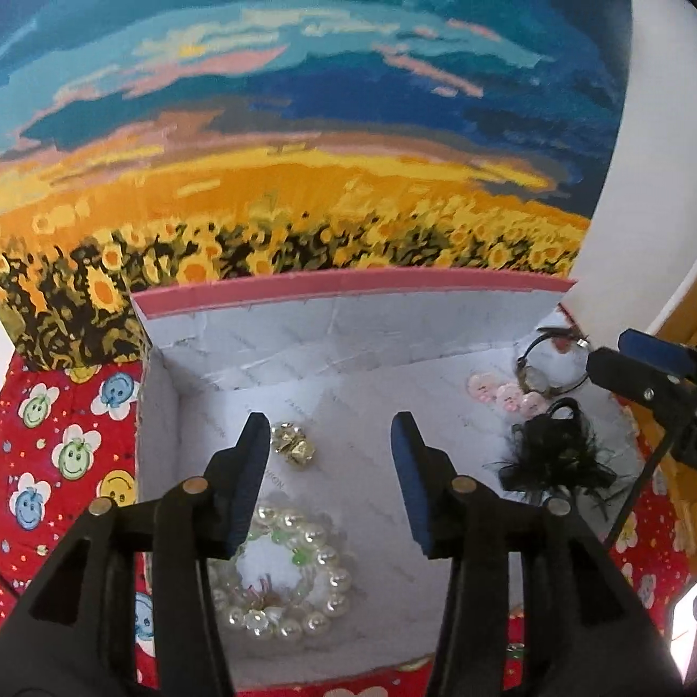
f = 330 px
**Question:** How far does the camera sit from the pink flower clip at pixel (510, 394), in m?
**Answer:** 0.213 meters.

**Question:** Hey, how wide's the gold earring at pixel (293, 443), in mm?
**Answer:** 19 millimeters.

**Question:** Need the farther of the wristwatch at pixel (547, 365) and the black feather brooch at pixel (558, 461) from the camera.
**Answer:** The wristwatch.

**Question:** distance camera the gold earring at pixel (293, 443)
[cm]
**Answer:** 17.7 centimeters.

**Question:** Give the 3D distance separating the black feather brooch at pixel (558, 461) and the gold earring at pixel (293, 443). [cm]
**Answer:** 15.4 centimeters.

